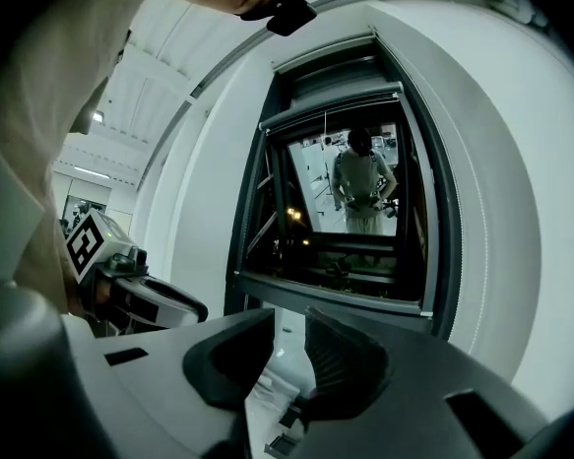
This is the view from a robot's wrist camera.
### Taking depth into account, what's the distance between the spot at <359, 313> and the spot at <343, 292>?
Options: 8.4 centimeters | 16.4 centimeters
8.4 centimeters

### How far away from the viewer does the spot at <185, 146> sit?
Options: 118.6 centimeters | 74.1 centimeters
118.6 centimeters

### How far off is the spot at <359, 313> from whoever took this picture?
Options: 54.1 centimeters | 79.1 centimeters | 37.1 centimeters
37.1 centimeters

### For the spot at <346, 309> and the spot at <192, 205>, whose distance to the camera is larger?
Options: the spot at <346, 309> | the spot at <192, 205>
the spot at <192, 205>

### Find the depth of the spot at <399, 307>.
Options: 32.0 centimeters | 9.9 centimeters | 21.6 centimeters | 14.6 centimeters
32.0 centimeters

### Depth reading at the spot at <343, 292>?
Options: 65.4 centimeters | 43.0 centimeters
43.0 centimeters

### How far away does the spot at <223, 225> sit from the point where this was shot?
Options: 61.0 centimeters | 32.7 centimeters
61.0 centimeters

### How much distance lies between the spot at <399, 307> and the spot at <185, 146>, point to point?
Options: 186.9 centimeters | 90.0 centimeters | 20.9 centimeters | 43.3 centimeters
186.9 centimeters

